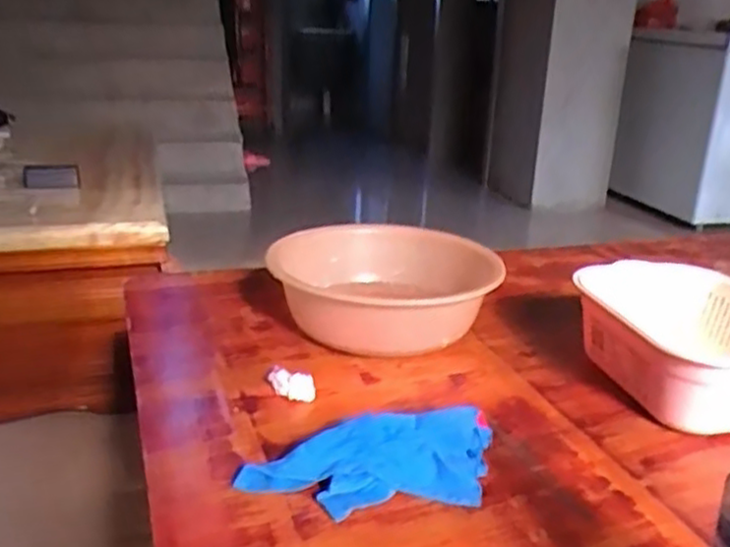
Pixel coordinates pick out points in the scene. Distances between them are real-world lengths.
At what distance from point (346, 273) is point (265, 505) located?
0.527 metres

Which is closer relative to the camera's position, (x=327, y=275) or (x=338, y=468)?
(x=338, y=468)

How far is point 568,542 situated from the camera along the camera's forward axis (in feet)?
2.153

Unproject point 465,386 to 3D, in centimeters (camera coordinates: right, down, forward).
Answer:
(12.6, 14.1, 92.5)

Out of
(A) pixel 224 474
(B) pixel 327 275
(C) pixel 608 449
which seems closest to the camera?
(A) pixel 224 474

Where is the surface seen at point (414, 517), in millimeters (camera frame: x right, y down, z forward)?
(46, 227, 684)

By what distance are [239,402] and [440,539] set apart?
0.315 metres

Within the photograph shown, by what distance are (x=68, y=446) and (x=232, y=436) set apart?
1191mm

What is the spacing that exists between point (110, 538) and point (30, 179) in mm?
945

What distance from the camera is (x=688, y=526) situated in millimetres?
692

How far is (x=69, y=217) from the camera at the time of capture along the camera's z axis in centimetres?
184.3

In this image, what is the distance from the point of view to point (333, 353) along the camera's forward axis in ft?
3.255

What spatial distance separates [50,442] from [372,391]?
1.218 meters

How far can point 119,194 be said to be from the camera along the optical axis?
5.765 ft

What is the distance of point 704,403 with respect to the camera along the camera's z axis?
2.577 feet

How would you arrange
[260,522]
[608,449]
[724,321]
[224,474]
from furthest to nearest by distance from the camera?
[724,321], [608,449], [224,474], [260,522]

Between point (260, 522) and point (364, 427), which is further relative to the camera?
point (364, 427)

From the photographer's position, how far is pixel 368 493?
703mm

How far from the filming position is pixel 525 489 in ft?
2.385

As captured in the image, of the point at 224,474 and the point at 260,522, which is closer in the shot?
the point at 260,522

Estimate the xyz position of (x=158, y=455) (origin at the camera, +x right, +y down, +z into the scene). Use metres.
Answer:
(-0.212, 0.186, 0.764)

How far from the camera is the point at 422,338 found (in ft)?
3.212

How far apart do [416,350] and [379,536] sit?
35.9 centimetres
